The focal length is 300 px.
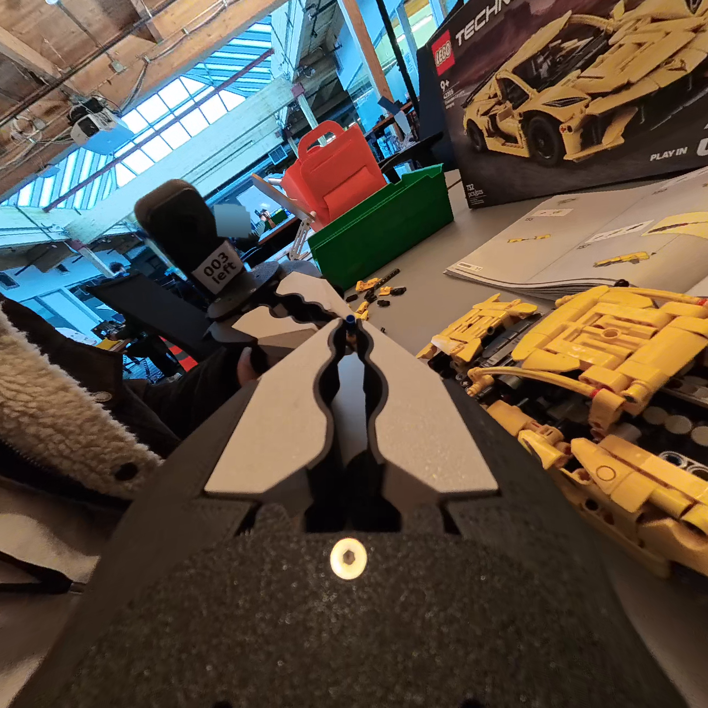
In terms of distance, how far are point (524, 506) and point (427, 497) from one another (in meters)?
0.020

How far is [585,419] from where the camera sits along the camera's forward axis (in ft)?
0.507

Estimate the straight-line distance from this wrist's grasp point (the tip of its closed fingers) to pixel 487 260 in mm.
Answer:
309

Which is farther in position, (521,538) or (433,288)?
(433,288)

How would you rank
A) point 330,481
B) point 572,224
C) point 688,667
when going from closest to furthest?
point 688,667 < point 330,481 < point 572,224

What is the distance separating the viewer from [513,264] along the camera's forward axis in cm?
34.7

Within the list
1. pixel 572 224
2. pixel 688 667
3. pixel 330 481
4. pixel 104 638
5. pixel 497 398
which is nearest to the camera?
pixel 104 638

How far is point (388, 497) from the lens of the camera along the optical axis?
7.3cm

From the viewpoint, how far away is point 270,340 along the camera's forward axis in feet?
0.595

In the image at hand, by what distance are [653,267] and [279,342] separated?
262mm

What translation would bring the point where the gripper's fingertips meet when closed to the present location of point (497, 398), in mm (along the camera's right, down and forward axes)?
(89, 42, 31)

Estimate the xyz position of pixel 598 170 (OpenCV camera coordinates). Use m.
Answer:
(0.308, -0.232, 0.375)

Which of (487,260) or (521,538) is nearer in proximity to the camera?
(521,538)

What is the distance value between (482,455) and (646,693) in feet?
0.127

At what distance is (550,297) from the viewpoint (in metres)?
0.276

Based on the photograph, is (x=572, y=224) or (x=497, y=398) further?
(x=572, y=224)

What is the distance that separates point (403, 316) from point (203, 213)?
0.261 metres

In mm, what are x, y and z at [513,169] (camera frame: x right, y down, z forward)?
(249, -289, 464)

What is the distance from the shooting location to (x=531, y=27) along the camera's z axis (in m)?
0.347

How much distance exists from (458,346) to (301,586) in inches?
8.11

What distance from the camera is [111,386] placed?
288 millimetres

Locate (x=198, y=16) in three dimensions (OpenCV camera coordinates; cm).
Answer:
(-186.9, -407.4, 358.1)

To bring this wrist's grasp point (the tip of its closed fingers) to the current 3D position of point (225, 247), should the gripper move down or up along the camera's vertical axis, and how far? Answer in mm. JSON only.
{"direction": "up", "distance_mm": 72}

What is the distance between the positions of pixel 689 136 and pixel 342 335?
43.4cm

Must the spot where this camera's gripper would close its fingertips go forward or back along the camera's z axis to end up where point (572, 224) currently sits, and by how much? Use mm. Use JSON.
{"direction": "forward", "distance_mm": 196}

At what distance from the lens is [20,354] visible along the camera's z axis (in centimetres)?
20.8

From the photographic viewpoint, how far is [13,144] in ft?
11.750
